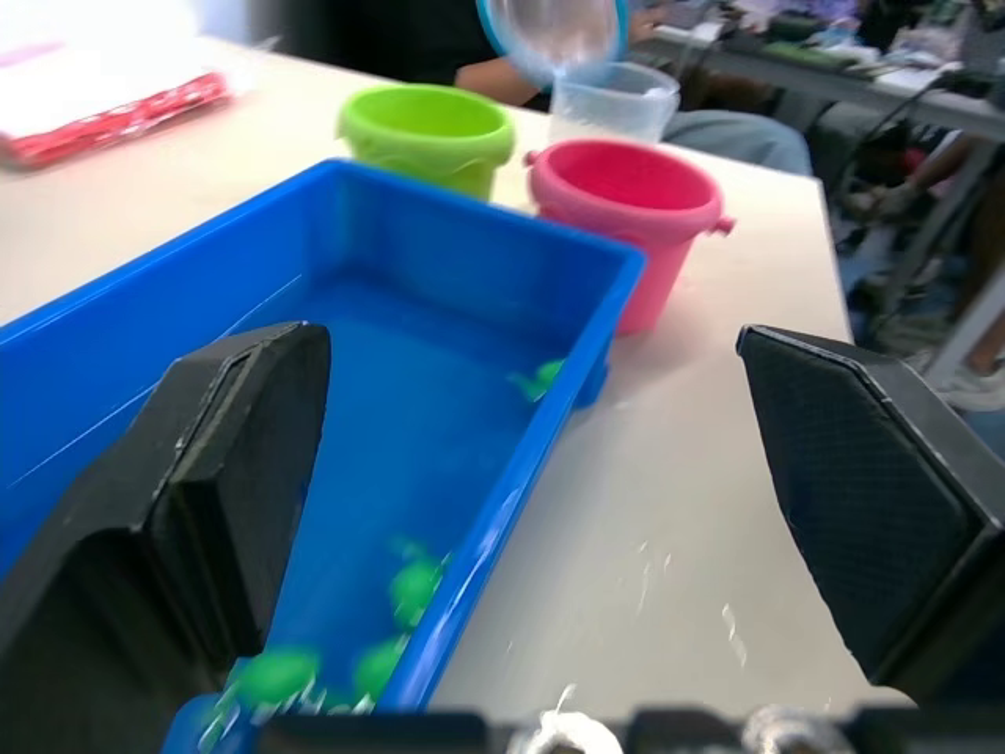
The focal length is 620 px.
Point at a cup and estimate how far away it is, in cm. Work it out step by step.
Pixel: (613, 101)
Edge pixels: (551, 102), (679, 102)
Apparent size = 679 − 551 = 128 px
Real size ≈ 9.3 cm
Depth = focal length × real size / apparent size = 620 × 9.3 / 128 = 45.0 cm
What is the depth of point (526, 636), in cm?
22.4
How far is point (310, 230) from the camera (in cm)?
33.8
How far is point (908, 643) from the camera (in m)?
0.063
